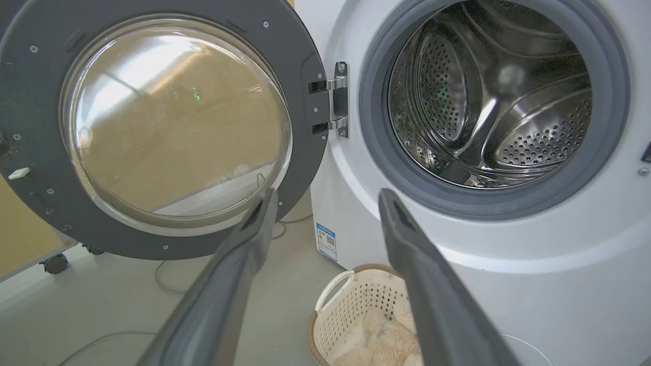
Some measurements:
Between the door seen at 303,43 and the point at 466,61, the distance is 48.3 cm.
The depth of the door seen at 303,43 is 39.6 cm.
The distance between the lens and the point at 220,153 is 37.5 cm.
The camera is separated from the point at 83,43 by 28.0 cm.
The distance between the camera and the point at 539,123 comes out to 59.9 cm.
